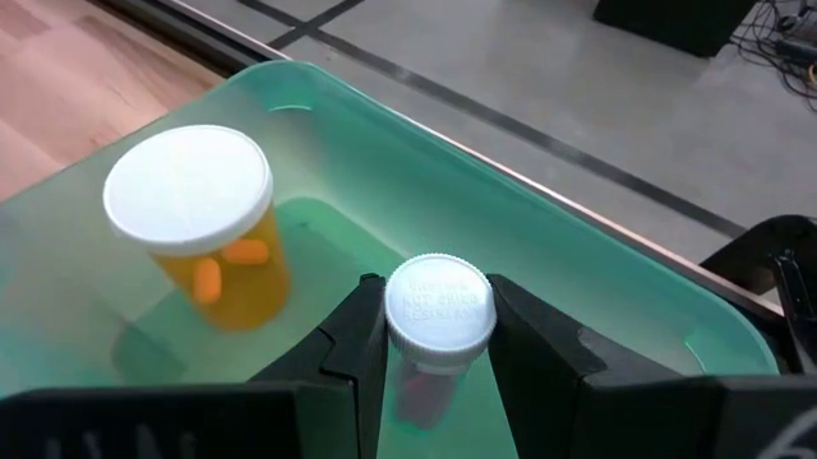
Query: Which object has the greater depth, the teal bin or the white cap seen at (188, 184)?
Result: The teal bin.
Query: I'm wondering whether the white cap seen at (188, 184) is less wide than 2 cm.
Result: No.
